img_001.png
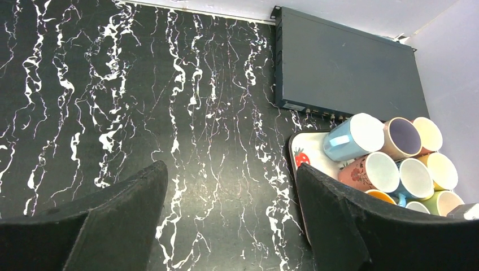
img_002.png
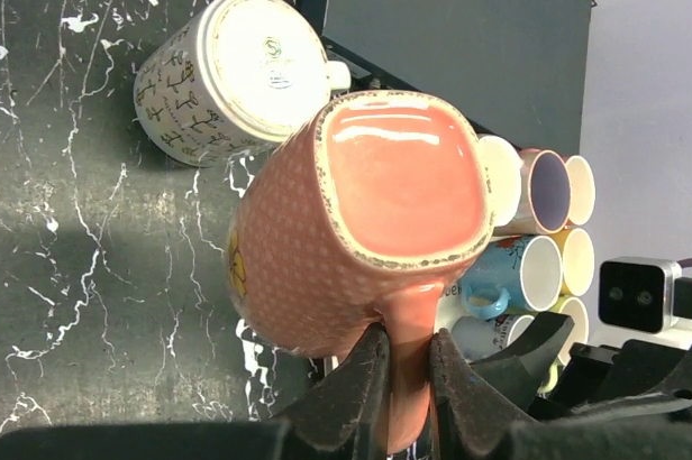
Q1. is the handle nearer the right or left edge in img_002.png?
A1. right

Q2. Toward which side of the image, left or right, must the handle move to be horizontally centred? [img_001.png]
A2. left

